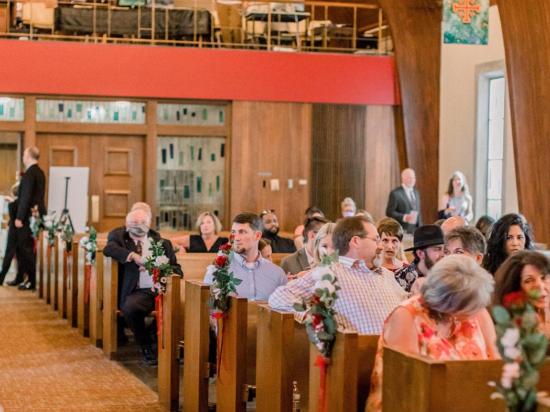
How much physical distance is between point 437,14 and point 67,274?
23.7 feet

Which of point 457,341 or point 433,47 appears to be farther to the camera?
point 433,47

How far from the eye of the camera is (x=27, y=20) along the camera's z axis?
14829 mm

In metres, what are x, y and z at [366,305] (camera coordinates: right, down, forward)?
(0.40, 0.44, 4.60)

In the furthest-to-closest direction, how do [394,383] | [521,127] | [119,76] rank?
[119,76], [521,127], [394,383]

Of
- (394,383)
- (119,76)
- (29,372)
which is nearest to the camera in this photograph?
(394,383)

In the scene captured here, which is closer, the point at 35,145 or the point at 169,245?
the point at 169,245

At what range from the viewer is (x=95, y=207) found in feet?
48.7

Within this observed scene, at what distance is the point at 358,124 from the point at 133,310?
806 cm

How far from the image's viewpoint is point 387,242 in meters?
6.37

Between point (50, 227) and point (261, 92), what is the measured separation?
16.0 ft

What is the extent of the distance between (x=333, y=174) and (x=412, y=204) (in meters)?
2.36

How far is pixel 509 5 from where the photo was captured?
11.9 meters

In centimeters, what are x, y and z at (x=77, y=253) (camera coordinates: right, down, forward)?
(-182, 44, 960)

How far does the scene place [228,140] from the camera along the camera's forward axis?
49.3 feet

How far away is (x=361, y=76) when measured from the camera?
15.2 m

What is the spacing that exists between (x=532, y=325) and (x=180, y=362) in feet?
15.7

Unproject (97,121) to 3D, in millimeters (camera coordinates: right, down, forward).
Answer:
(-2500, -1189, 14718)

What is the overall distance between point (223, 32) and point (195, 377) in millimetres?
11827

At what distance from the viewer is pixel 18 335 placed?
895 centimetres

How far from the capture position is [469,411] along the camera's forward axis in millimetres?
3264

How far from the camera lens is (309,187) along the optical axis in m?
15.3

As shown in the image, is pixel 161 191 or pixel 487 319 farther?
pixel 161 191
